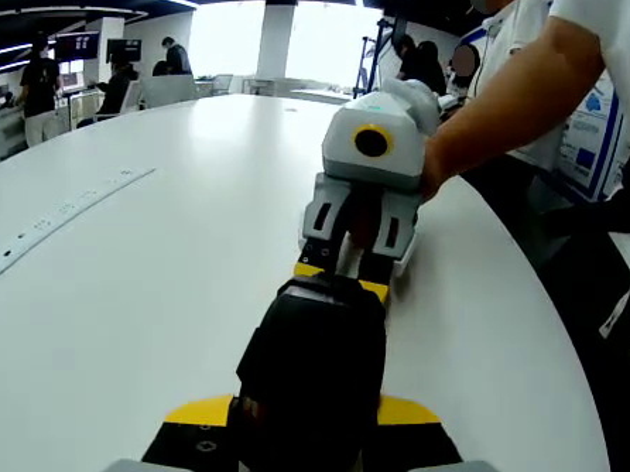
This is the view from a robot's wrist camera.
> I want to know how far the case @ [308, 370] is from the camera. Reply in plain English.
Seen from the camera, the case @ [308, 370] lies at a depth of 8.0 centimeters.
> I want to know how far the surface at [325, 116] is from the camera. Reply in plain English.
Seen from the camera, the surface at [325, 116] lies at a depth of 113.2 centimeters.
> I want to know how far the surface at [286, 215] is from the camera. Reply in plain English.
Seen from the camera, the surface at [286, 215] lies at a depth of 32.6 centimeters.
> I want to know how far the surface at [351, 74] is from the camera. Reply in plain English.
Seen from the camera, the surface at [351, 74] lies at a depth of 483.7 centimeters.
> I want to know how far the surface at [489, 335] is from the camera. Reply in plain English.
Seen from the camera, the surface at [489, 335] lies at a depth of 20.6 centimeters.
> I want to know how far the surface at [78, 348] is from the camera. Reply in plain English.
Seen from the camera, the surface at [78, 348] lies at a depth of 13.7 centimeters.
